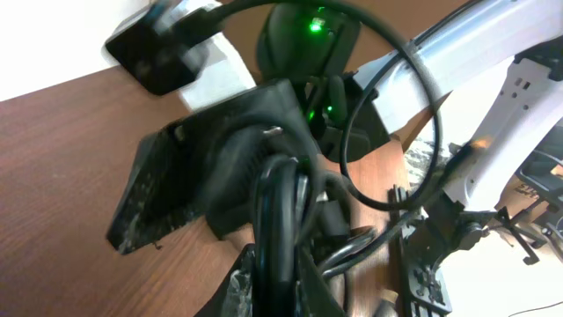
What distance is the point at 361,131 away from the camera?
0.879 ft

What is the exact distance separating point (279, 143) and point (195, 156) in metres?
0.055

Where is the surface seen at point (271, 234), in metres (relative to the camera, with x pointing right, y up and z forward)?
(-0.003, -0.021, 0.081)

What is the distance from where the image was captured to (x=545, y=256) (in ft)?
7.712

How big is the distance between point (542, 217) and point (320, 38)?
3.339 meters

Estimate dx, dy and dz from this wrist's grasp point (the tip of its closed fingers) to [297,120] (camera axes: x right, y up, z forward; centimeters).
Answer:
(1.0, 5.6, 7.2)

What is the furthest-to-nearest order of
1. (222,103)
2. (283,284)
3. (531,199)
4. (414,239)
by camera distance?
(531,199) > (414,239) > (222,103) > (283,284)

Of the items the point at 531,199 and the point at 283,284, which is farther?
the point at 531,199

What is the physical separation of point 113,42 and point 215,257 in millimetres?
309

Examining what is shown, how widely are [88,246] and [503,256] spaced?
271.1cm

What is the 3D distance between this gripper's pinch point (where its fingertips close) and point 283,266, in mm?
19

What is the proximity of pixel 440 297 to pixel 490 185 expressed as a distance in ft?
0.635

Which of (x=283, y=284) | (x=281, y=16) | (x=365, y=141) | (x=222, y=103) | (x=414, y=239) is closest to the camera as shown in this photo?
(x=283, y=284)

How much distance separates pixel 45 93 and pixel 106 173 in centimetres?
25.0

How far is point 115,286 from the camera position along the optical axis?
32.3 cm

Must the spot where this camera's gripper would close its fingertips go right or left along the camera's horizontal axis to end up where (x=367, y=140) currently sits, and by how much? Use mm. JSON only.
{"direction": "right", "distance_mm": 83}

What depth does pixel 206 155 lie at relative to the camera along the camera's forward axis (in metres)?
0.174

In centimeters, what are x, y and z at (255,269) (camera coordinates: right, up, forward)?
(-0.7, -2.9, 7.6)

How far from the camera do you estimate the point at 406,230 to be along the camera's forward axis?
1.765 feet

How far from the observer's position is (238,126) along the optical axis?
161mm

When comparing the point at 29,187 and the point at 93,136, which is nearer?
the point at 29,187

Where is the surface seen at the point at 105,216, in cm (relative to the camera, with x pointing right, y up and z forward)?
(-24.1, -7.8, 38.7)

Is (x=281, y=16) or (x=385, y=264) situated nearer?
(x=281, y=16)

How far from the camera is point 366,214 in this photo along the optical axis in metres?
0.579

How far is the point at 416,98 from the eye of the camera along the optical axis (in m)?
0.267

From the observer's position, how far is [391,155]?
2.747ft

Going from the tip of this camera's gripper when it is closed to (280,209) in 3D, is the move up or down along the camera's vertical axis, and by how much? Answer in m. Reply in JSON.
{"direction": "up", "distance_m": 0.019}
